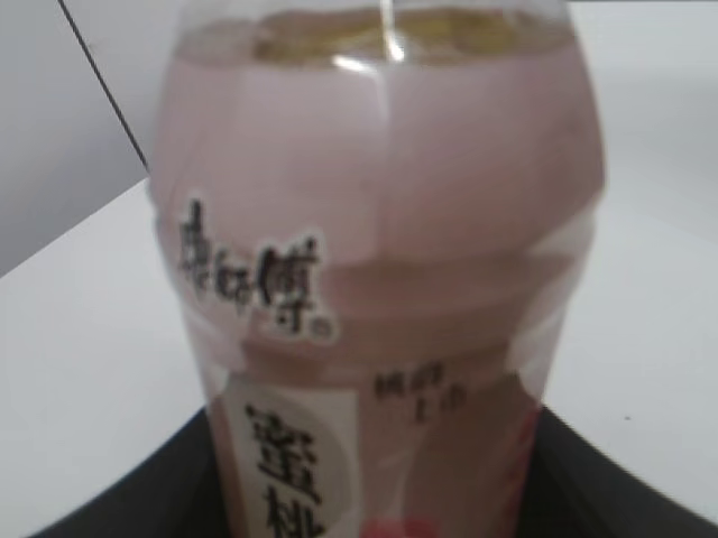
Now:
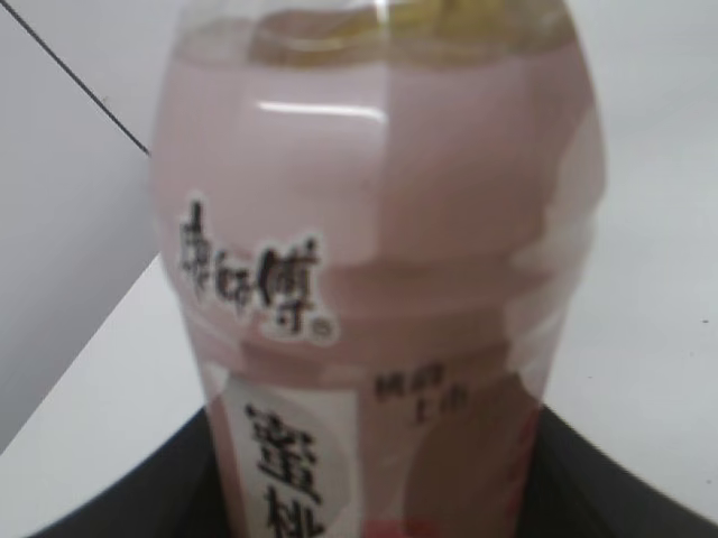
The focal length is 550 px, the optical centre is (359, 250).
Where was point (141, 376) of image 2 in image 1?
[49, 333]
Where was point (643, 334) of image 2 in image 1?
[574, 415]
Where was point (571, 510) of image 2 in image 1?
on the gripper
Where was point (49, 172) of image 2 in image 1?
[2, 93]
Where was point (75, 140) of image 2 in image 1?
[40, 69]
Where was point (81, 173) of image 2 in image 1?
[36, 104]
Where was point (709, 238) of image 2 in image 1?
[650, 339]
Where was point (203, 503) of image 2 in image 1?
on the gripper
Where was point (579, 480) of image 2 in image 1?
on the gripper
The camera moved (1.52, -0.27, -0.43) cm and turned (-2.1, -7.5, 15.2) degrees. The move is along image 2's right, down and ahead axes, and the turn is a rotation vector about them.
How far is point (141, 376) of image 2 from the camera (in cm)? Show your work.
In image 1: (49, 333)
Lens distortion: small
Without the rotation = (49, 333) rotated by (2.1, 7.5, -15.2) degrees = (166, 373)
Shift in x = 166 - 141 = 25 px
Pixels from centre = 166 - 359 = -193 px
Depth = (focal length * move right - pixels from centre * move ahead) / shift = (550 * 1.52 - (-193) * (-0.43)) / 25 = (836 - 82.99) / 25 = 753.01 / 25 = 30.1 cm
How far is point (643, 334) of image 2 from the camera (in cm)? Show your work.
In image 1: (574, 415)
Lens distortion: small
Without the rotation = (574, 415) rotated by (2.1, 7.5, -15.2) degrees = (695, 328)
Shift in x = 695 - 643 = 52 px
Pixels from centre = 695 - 359 = 336 px
Depth = (focal length * move right - pixels from centre * move ahead) / shift = (550 * 1.52 - 336 * (-0.43)) / 52 = (836 - (-144.48)) / 52 = 980.48 / 52 = 18.9 cm
